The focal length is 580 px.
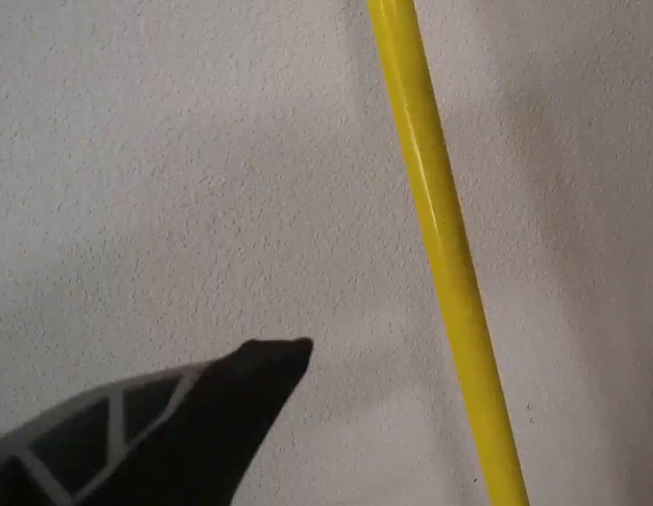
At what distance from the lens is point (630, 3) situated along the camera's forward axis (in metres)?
0.379

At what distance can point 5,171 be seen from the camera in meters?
0.401

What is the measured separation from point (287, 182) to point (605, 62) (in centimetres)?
25.4

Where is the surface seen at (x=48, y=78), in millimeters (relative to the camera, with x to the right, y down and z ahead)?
(-178, -107, 382)

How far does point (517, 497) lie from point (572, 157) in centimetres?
25.0

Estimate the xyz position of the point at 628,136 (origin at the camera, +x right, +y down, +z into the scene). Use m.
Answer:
(0.235, -0.091, 0.416)

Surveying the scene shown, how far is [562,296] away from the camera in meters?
0.462

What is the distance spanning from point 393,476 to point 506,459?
0.205 m

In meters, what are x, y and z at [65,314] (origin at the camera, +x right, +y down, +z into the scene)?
(-0.184, 0.043, 0.439)

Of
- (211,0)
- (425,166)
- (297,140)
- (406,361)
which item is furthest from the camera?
(406,361)

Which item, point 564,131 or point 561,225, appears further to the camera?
point 561,225

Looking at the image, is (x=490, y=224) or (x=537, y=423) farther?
(x=537, y=423)

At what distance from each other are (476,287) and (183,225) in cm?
21.3

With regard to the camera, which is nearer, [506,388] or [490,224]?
[490,224]

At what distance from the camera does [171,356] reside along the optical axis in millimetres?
455

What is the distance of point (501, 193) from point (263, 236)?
0.582ft

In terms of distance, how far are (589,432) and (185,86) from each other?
457mm

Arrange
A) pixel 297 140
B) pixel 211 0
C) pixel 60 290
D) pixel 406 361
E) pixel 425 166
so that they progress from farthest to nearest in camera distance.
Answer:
pixel 406 361 > pixel 60 290 > pixel 297 140 > pixel 211 0 > pixel 425 166

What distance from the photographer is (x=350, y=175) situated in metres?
0.415

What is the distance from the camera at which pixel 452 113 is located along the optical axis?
0.403 m

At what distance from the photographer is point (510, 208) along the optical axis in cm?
43.1

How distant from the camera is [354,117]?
40.0 centimetres

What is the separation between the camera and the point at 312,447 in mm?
494
